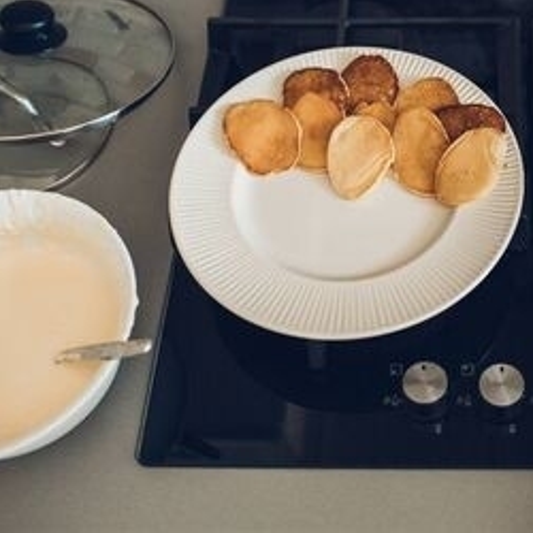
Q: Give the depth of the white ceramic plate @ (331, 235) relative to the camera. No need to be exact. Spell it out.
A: One hundred twenty-seven centimetres.
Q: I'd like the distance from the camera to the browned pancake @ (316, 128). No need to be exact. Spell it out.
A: One hundred thirty centimetres.
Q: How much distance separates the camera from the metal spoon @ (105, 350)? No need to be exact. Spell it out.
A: One hundred eighteen centimetres.
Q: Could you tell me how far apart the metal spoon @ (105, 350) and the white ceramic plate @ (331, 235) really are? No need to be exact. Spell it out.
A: Twenty-one centimetres.
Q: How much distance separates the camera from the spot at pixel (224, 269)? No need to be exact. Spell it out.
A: One hundred twenty-three centimetres.
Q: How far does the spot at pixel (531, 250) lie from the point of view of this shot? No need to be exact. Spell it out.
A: One hundred thirty centimetres.
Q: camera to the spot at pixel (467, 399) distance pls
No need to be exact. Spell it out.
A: One hundred twenty-one centimetres.
